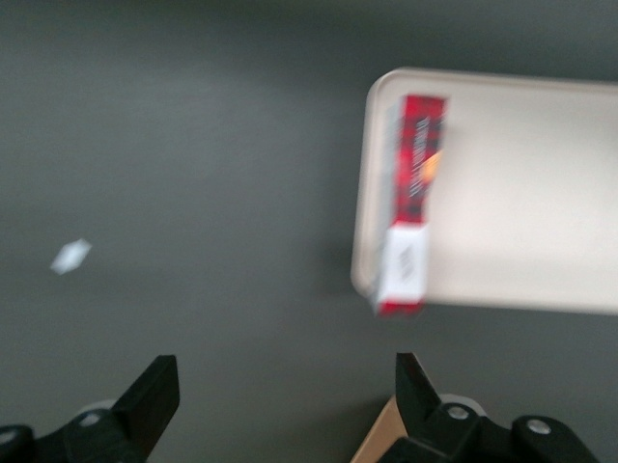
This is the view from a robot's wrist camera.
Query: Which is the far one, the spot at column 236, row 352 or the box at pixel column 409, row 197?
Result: the spot at column 236, row 352
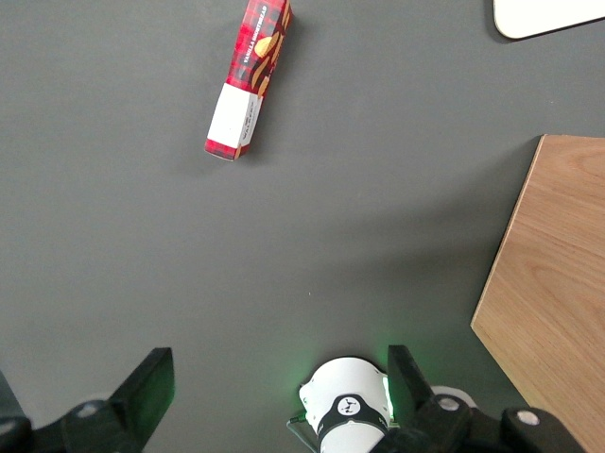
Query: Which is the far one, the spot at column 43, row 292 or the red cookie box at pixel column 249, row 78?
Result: the spot at column 43, row 292
